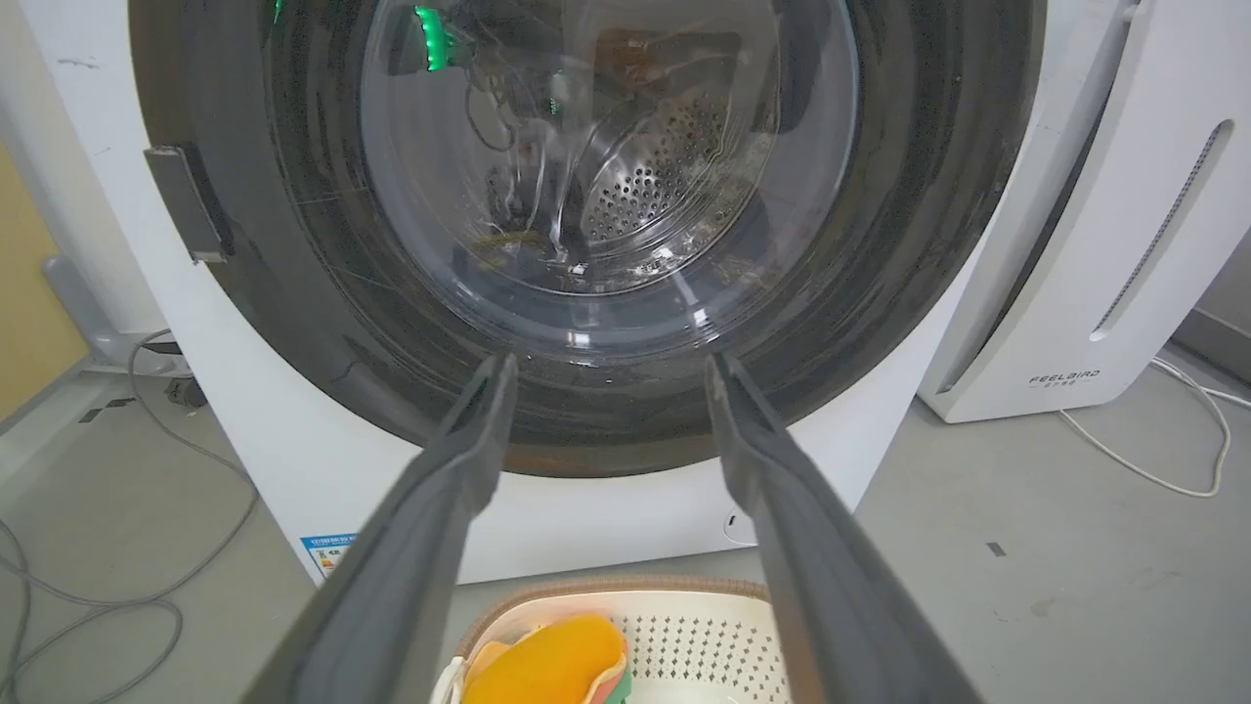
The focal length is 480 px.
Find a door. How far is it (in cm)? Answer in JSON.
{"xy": [879, 245], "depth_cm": 32.8}
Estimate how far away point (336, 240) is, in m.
0.289
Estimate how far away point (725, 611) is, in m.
0.419
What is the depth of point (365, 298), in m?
0.306
